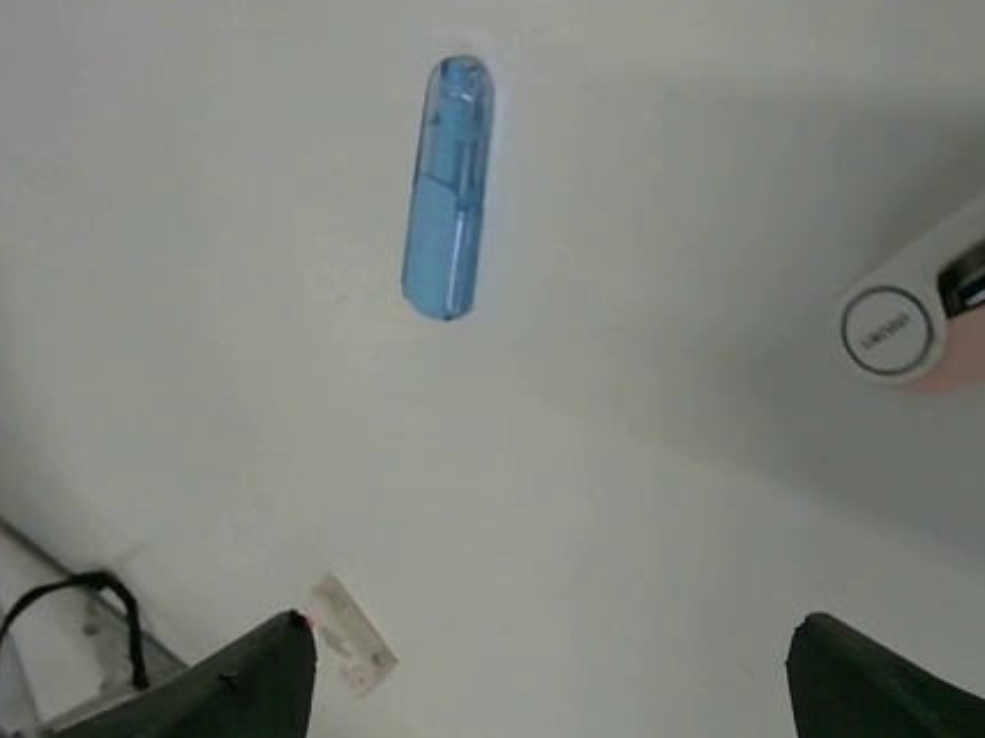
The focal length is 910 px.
Q: Estimate the distance from the fingertips to the small pale eraser.
[A] 61.3 centimetres
[B] 118.3 centimetres
[C] 31.7 centimetres
A: C
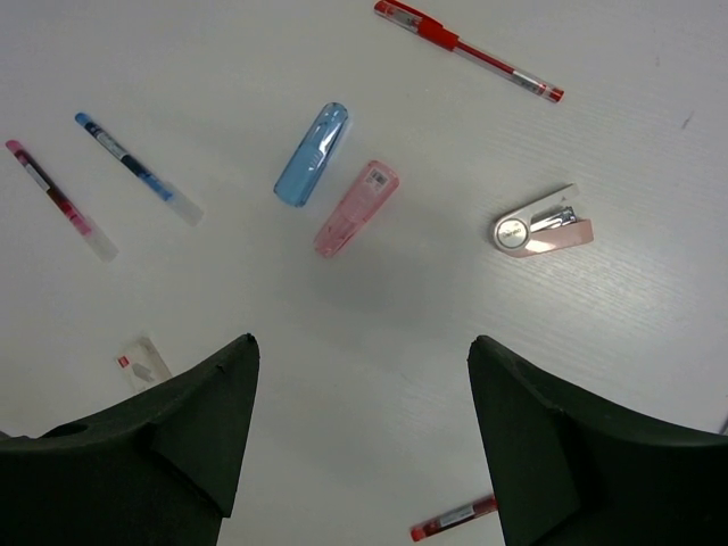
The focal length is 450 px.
Q: Estimate the distance from the fingertips to the red pen seen at [436, 34].
[A] 16.7 centimetres
[B] 42.1 centimetres
[C] 26.5 centimetres
[D] 66.8 centimetres
A: C
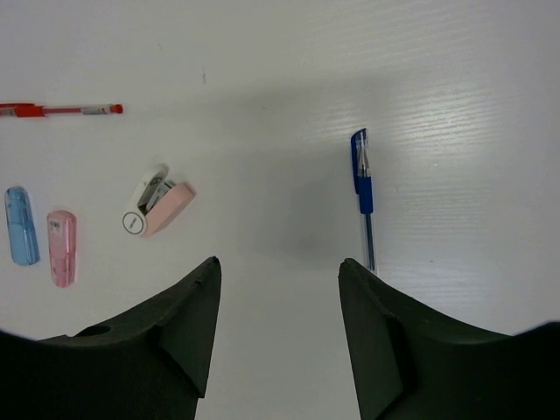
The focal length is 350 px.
Q: Estimate the distance from the fingertips to the red pen.
[A] 33.0 centimetres
[B] 53.3 centimetres
[C] 139.2 centimetres
[D] 86.2 centimetres
A: A
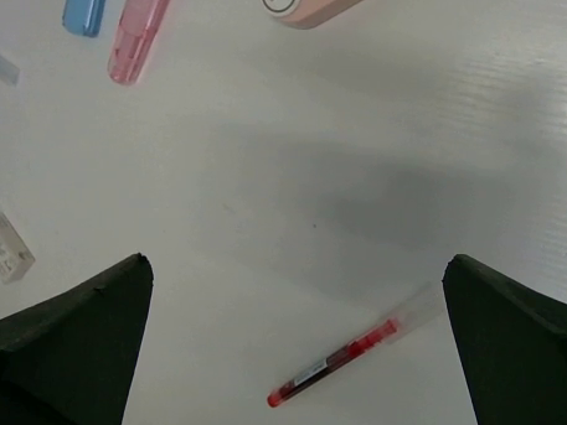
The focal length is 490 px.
Q: Estimate the distance from the fingertips to the red pen seen at [412, 312].
[A] 9.0 centimetres
[B] 16.1 centimetres
[C] 5.1 centimetres
A: B
